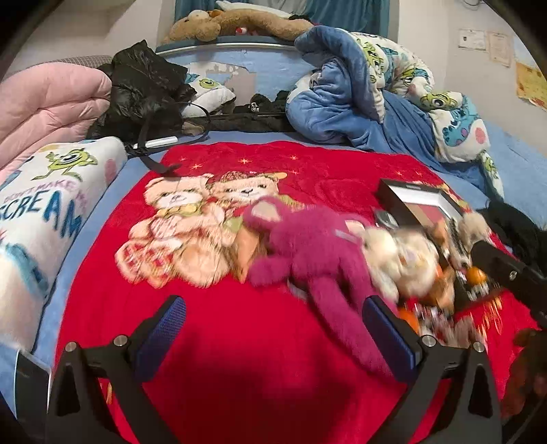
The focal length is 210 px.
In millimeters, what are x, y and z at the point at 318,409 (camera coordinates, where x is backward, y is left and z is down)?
(-119, -35, 138)

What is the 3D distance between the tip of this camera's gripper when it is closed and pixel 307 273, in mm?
72

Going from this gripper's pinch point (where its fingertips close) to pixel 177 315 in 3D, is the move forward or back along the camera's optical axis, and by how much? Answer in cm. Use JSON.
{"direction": "back", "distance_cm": 3.5}

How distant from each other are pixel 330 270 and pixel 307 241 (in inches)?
1.41

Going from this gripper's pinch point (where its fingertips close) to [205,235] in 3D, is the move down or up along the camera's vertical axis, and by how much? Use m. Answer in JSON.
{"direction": "up", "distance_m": 0.033}

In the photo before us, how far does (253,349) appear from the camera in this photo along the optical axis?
0.524ft

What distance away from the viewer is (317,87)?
0.67 metres

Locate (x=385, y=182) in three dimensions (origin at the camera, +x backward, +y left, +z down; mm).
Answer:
(-390, -237, -109)

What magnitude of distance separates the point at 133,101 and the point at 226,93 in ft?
1.84

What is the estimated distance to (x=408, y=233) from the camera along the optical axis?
0.22 meters

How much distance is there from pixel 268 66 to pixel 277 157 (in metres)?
0.81

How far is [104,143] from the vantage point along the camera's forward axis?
37.9cm

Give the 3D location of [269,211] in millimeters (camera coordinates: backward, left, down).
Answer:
(-237, 5, -26)

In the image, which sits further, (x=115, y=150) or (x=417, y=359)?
(x=115, y=150)

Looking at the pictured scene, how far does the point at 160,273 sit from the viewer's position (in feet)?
0.68

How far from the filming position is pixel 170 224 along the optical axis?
0.901 feet

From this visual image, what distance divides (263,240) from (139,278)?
149 millimetres

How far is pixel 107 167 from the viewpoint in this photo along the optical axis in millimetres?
366

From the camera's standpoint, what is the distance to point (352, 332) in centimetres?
16.1

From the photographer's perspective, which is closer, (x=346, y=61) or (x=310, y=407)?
(x=310, y=407)

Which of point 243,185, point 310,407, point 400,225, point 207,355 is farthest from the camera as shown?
point 243,185

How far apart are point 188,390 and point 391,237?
0.25 m

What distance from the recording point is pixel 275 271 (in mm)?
208

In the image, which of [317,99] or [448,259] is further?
[317,99]

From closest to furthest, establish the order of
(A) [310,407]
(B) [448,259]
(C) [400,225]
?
1. (A) [310,407]
2. (B) [448,259]
3. (C) [400,225]

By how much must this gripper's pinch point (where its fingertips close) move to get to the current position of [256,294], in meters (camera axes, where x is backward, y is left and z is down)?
(-0.073, 0.017, 0.026)
